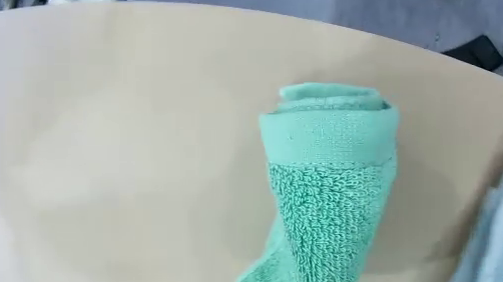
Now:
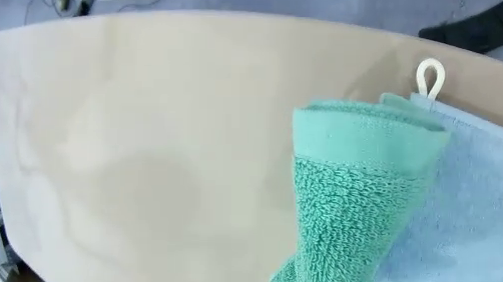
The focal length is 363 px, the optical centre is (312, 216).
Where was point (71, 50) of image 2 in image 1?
[45, 44]
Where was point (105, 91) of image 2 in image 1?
[92, 101]
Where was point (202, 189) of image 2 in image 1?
[235, 240]
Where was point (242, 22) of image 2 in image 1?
[319, 31]
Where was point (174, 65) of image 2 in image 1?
[207, 74]
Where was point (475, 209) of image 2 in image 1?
out of view
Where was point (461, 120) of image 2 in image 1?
out of view
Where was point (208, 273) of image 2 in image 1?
out of view
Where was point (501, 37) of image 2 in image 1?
hidden
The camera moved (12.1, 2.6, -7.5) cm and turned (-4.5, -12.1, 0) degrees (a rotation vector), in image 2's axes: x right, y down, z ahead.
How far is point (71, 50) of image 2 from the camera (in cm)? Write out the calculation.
In image 1: (45, 44)
Lens distortion: too large to triangulate
Depth: about 41.1 cm
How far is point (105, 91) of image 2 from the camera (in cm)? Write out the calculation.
In image 1: (92, 101)
Lens distortion: too large to triangulate
Depth: about 40.6 cm
